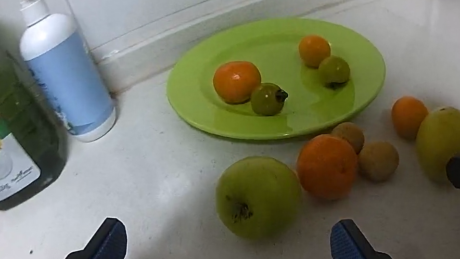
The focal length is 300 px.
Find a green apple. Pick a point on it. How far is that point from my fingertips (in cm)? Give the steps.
Where the fingertips would meet: at (226, 219), depth ≈ 13.1 cm
Green apple: at (258, 196), depth ≈ 15.2 cm
Forward = object depth - fingertip depth = 15.2 - 13.1 = 2.1 cm
Right of the fingertips ≈ 1.6 cm
Down from the fingertips ≈ -0.6 cm
Straight-line distance = sqrt(forward^2 + right^2 + down^2) = sqrt(2.1^2 + 1.6^2 + (-0.6)^2) = 2.7 cm
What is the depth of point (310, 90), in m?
0.267
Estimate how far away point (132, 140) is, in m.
0.277
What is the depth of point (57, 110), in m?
0.258
